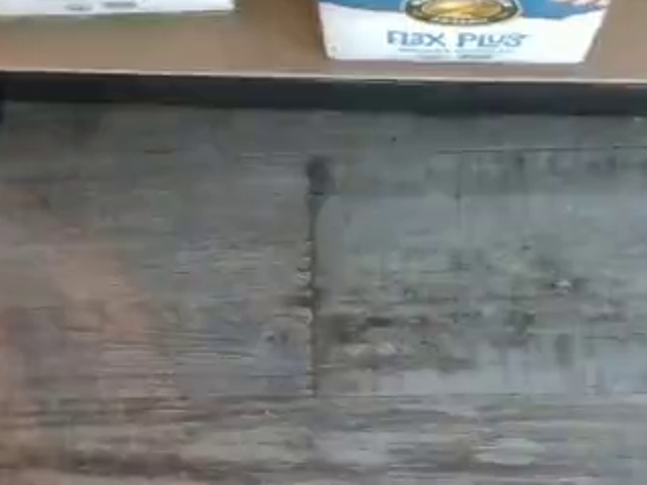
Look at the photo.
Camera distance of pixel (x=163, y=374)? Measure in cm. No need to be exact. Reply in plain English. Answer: It's about 67 cm away.
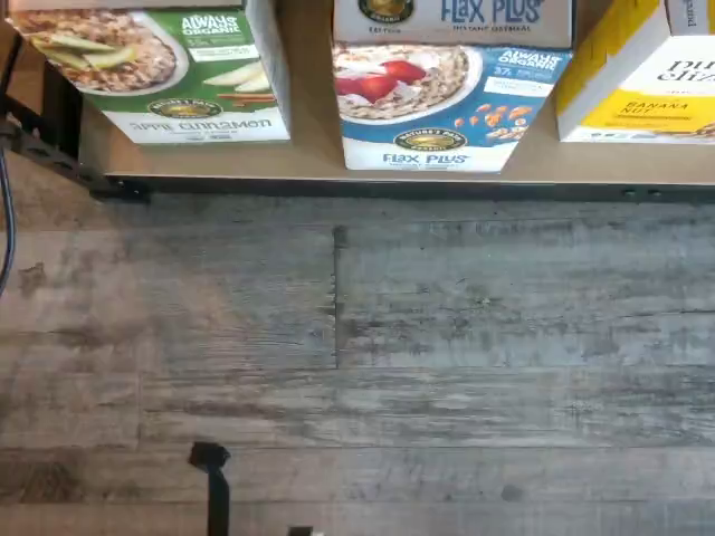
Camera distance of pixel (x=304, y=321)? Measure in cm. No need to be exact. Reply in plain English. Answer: It's about 61 cm away.
